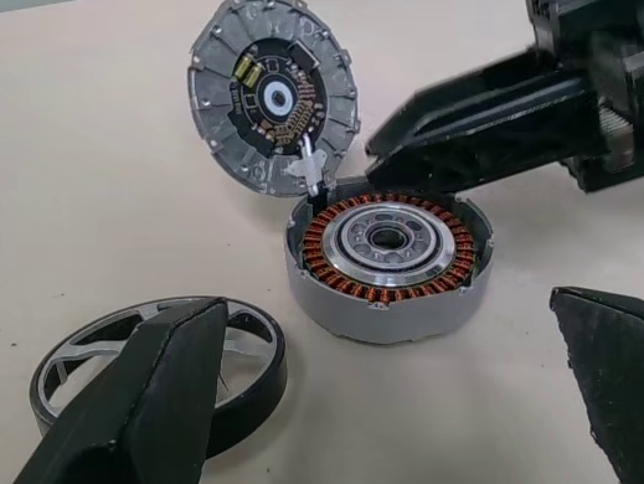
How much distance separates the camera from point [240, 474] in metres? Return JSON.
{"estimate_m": 0.15}
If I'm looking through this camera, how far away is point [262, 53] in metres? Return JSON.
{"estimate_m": 0.22}
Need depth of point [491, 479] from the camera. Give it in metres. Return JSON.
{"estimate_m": 0.15}
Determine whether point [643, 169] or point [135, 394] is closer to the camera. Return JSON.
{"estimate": "point [135, 394]"}
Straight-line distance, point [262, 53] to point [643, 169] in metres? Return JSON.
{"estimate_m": 0.16}
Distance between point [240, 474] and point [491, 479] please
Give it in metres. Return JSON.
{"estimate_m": 0.08}
